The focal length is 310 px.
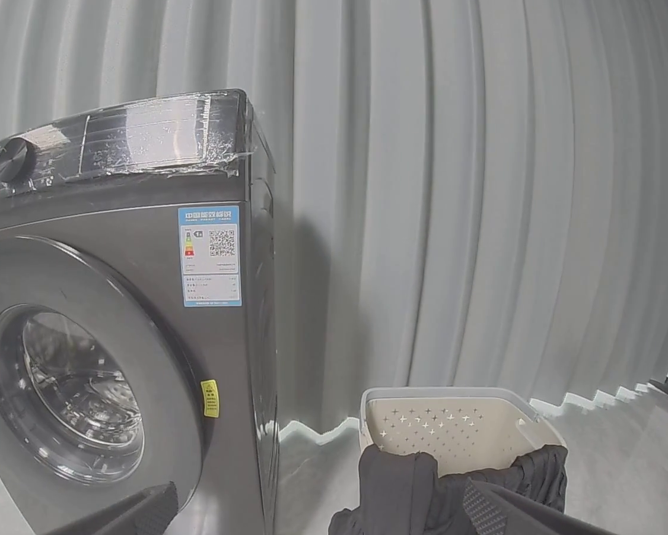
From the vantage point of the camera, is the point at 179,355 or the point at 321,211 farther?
the point at 321,211

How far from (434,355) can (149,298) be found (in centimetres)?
91.1

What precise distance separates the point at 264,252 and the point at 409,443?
556 millimetres

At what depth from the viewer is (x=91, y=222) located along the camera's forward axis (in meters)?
0.299

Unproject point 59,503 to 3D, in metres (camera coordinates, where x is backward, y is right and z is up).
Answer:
(-0.321, -0.502, -0.399)

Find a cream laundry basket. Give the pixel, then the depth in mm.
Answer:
(449,399), 646 mm

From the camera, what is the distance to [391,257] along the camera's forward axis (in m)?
0.932

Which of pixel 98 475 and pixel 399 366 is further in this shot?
pixel 399 366

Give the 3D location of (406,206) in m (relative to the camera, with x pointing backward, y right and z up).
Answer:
(-0.896, 0.209, 0.180)

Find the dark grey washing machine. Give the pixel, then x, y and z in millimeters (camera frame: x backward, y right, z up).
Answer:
(99, 326), at (-291, -266, -57)

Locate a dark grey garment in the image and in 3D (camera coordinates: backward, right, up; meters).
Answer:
(422, 516), at (-0.369, 0.146, -0.376)

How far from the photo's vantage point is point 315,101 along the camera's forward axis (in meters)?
0.847

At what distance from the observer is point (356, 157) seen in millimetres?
891

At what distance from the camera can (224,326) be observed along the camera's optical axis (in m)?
0.336

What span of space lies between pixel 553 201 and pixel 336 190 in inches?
30.56

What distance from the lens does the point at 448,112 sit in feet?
2.993

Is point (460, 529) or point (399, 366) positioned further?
point (399, 366)

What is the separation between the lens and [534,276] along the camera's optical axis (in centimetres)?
102.8

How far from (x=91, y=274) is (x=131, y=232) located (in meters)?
0.065

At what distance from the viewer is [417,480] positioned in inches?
14.74
